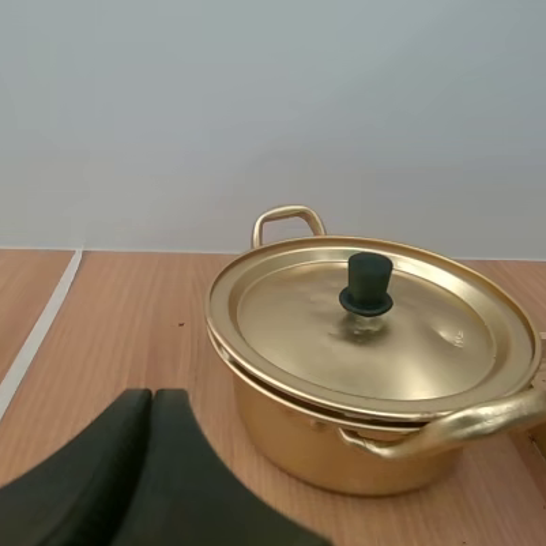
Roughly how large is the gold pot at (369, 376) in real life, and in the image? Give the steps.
True size ≈ 15.6 cm
Opposite edges: (207, 309), (532, 425)
Apparent size = sqrt((532 - 207)^2 + (425 - 309)^2) = 345 px
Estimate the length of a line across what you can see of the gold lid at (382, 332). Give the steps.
True size ≈ 16.6 cm
Opposite edges: (219, 274), (527, 384)
Apparent size = sqrt((527 - 219)^2 + (384 - 274)^2) = 327 px
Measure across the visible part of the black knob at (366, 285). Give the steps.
True size ≈ 3.3 cm
Opposite edges: (366, 252), (366, 316)
Apparent size = 316 - 252 = 64 px
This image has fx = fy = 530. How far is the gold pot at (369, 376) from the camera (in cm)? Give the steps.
Distance from the camera = focal length * true size / apparent size = 530 * 15.6 / 345 = 24.0 cm
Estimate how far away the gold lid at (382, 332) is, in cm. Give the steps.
Distance from the camera = focal length * true size / apparent size = 530 * 16.6 / 327 = 26.9 cm
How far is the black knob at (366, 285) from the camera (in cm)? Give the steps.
Distance from the camera = focal length * true size / apparent size = 530 * 3.3 / 64 = 27.3 cm
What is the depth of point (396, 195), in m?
0.46
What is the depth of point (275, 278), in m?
0.32
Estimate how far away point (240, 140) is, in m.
0.44
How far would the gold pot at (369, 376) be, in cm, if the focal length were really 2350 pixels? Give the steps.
Distance from the camera = focal length * true size / apparent size = 2350 * 15.6 / 345 = 106.3 cm
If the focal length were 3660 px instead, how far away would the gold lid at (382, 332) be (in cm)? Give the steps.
Distance from the camera = focal length * true size / apparent size = 3660 * 16.6 / 327 = 185.8 cm
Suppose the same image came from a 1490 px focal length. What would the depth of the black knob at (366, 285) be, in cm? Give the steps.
Distance from the camera = focal length * true size / apparent size = 1490 * 3.3 / 64 = 76.8 cm
